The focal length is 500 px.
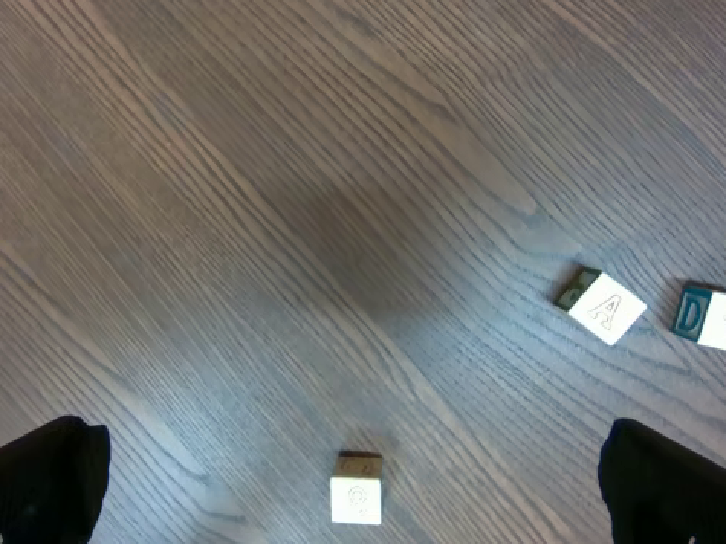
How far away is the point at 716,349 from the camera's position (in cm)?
30.5

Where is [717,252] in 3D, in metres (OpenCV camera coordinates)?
(0.207, -0.011, 0.301)

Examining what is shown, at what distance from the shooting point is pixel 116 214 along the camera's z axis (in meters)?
0.34

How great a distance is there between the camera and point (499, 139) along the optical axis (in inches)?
12.10

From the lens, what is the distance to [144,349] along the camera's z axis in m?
0.34

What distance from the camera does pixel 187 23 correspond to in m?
0.32

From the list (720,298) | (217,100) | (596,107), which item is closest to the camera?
(720,298)

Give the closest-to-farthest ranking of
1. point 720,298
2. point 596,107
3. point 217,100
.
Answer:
point 720,298, point 596,107, point 217,100

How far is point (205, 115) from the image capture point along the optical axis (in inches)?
12.72

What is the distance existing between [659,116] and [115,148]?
0.34 metres

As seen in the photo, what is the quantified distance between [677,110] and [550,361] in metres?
0.16

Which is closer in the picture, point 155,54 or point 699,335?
point 699,335

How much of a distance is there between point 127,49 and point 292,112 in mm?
123

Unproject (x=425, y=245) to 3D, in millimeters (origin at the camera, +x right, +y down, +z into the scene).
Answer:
(39, -17, 317)

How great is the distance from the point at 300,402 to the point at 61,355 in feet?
0.59

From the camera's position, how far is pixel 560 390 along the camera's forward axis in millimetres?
316

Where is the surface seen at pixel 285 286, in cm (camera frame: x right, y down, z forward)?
(-5.2, 1.0, 32.7)

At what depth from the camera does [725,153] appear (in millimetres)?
296

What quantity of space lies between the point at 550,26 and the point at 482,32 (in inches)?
1.56

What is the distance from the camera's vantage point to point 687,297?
29.5 centimetres

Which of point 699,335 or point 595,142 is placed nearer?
point 699,335

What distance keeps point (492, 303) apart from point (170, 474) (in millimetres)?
255

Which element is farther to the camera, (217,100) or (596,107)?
(217,100)
